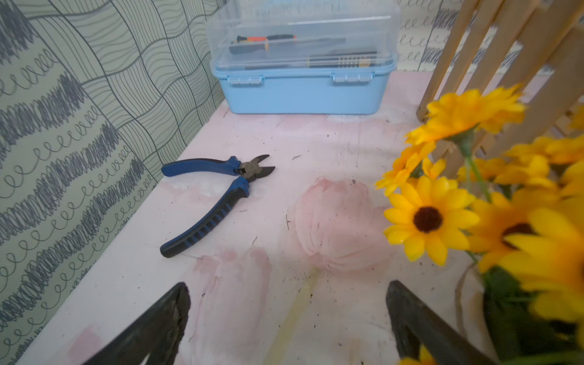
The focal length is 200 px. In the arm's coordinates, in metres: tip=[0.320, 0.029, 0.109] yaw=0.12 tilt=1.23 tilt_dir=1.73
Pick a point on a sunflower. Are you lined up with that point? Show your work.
Sunflower: pixel (429, 217)
Spot straight below the gripper: (299, 331)
Offset right in the image ~ 0.065 m
Offset up in the image ~ 0.023 m
Image right, in the arm's axes = (cos(yaw), sin(yaw)) = (cos(0.12), sin(0.12)) = (0.993, 0.120)
Image up, in the arm's axes = (-sin(yaw), cos(yaw)) = (-0.120, 0.993)
Move = offset right * image right + offset up * image up = 0.065 * (0.993, 0.120) + 0.023 * (-0.120, 0.993) = (0.062, 0.031) m
Target = tip + move = (0.320, 0.029) + (0.062, 0.031) = (0.382, 0.060) m
Distance to move = sqrt(0.062**2 + 0.031**2) = 0.069 m
Lined up (within 0.02 m)? 0.069 >= 0.02, so no
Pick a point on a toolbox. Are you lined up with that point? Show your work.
Toolbox: pixel (303, 57)
Spot straight below the gripper: (299, 331)
Offset right in the image ~ 0.021 m
Offset up in the image ~ 0.282 m
Image right, in the arm's axes = (cos(yaw), sin(yaw)) = (cos(0.12), sin(0.12)) = (0.993, 0.120)
Image up, in the arm's axes = (-sin(yaw), cos(yaw)) = (-0.120, 0.993)
Move = offset right * image right + offset up * image up = 0.021 * (0.993, 0.120) + 0.282 * (-0.120, 0.993) = (-0.013, 0.283) m
Target = tip + move = (0.320, 0.029) + (-0.013, 0.283) = (0.307, 0.312) m
Distance to move = sqrt((-0.013)**2 + 0.283**2) = 0.283 m
Lined up (within 0.02 m)? 0.283 >= 0.02, so no
